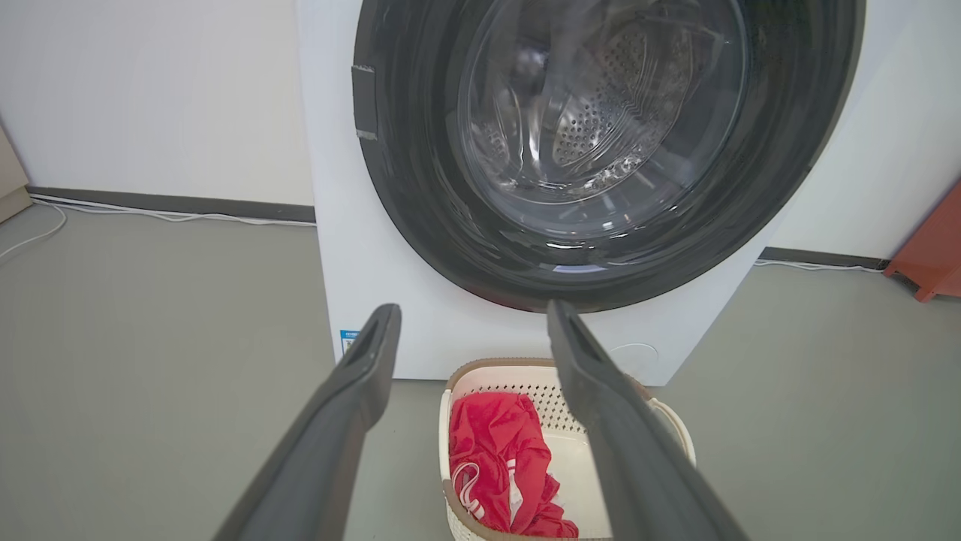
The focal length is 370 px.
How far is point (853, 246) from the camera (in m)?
1.12
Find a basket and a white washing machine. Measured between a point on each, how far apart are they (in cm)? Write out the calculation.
Basket: pixel (525, 376), depth ~ 55.6 cm
White washing machine: pixel (568, 143), depth ~ 44.6 cm
Difference in the image plane ~ 32.1 cm
Depth difference = 55.6 - 44.6 = 11.0 cm
Total distance = sqrt(difference in the image plane**2 + depth difference**2) = sqrt(32.1**2 + 11.0**2) = 33.9 cm
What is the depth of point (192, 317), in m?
0.71
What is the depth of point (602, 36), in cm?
37.2
